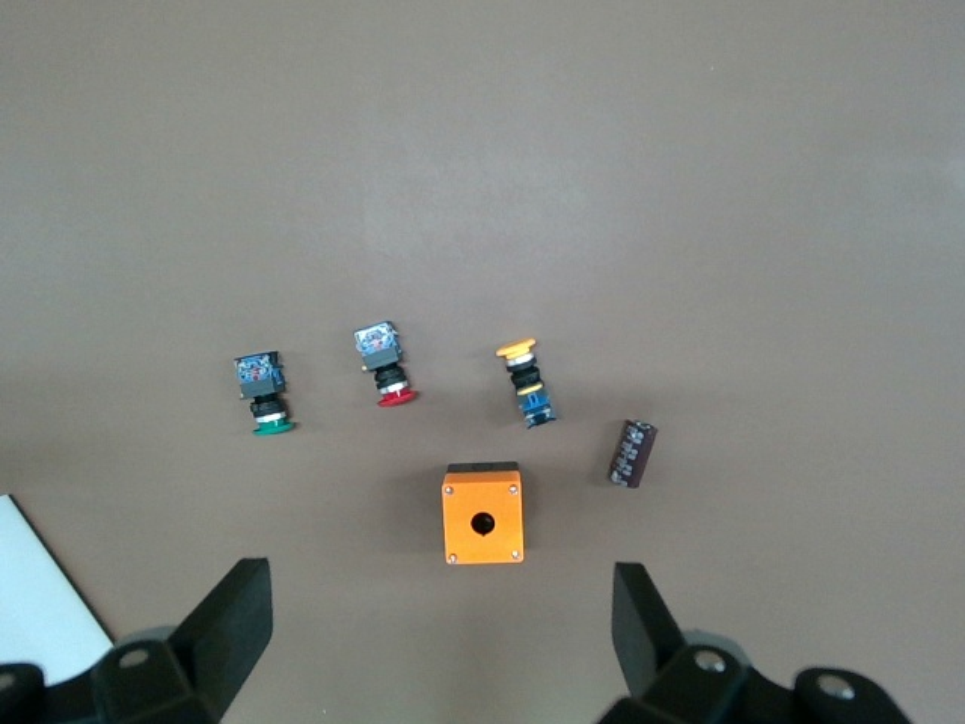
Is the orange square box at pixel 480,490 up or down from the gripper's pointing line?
Down.
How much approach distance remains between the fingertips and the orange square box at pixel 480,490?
Roughly 14.1 in.
